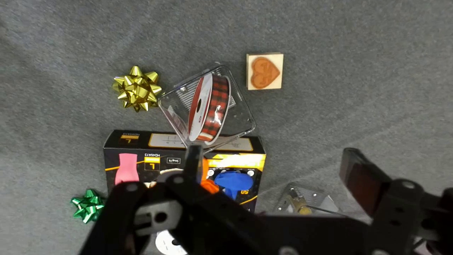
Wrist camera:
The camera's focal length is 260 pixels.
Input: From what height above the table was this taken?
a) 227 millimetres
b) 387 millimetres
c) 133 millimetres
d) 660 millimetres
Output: b) 387 millimetres
